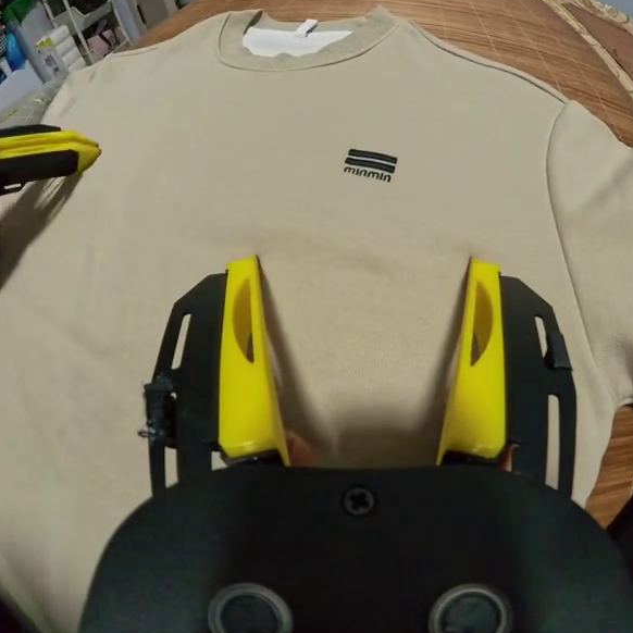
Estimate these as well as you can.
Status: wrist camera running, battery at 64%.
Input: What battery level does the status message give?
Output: 64%
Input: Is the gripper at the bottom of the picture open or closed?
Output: The gripper is open.
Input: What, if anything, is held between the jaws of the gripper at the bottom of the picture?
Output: Nothing is held between them
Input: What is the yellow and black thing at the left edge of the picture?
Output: The tip of another gripper
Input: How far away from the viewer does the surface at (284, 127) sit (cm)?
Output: 21.8 centimetres.
